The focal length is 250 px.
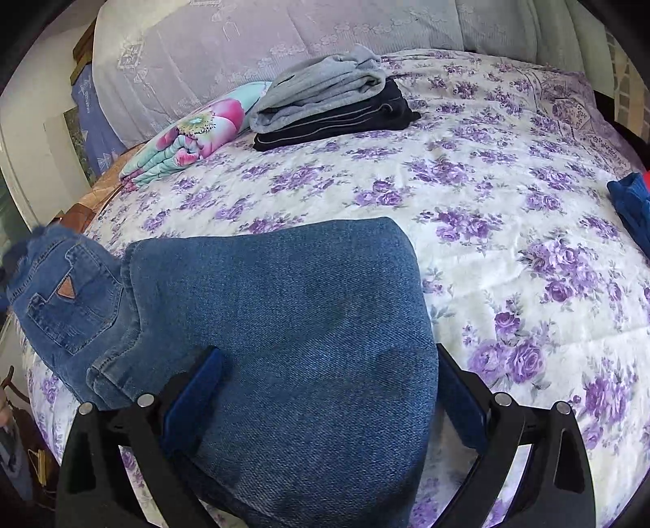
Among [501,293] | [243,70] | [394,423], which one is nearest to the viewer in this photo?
[394,423]

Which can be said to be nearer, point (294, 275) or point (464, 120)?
point (294, 275)

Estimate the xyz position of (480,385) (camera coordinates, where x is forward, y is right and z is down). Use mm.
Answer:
(73, 56, 39)

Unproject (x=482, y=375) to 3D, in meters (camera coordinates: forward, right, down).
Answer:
(0.093, 0.072, 0.045)

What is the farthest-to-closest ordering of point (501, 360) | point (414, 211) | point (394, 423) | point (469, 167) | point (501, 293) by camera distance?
point (469, 167) > point (414, 211) > point (501, 293) > point (501, 360) > point (394, 423)

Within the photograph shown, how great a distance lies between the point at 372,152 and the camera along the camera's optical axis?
0.279 m

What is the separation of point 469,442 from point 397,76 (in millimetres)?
704

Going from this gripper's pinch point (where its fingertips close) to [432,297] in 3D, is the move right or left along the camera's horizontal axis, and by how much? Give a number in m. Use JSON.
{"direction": "right", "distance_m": 0.057}

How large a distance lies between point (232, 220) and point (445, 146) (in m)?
0.284

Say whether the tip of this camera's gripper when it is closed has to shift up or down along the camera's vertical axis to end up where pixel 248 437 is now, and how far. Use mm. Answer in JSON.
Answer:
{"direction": "down", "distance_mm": 23}

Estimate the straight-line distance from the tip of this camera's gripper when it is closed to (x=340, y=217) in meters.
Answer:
0.108

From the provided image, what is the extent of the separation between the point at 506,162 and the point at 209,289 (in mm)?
334

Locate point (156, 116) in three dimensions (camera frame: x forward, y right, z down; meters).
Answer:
(0.733, -0.753, -0.710)

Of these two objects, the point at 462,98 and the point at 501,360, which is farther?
the point at 462,98

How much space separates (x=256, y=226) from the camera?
222mm

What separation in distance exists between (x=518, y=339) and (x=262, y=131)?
43.4 centimetres

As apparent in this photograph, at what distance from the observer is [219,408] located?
8.7cm

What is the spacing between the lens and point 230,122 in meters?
0.482

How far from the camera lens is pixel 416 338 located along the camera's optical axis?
9.0 centimetres

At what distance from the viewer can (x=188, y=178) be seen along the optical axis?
386mm

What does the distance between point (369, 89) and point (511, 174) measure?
24.7 centimetres

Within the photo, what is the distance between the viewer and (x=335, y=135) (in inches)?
14.37

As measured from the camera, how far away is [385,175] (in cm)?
23.2

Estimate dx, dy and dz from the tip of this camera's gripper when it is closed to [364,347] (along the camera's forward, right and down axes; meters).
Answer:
(-0.037, 0.013, -0.010)

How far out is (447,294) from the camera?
0.128 m

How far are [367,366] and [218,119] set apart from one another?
1.967 feet

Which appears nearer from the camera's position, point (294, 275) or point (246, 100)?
point (294, 275)
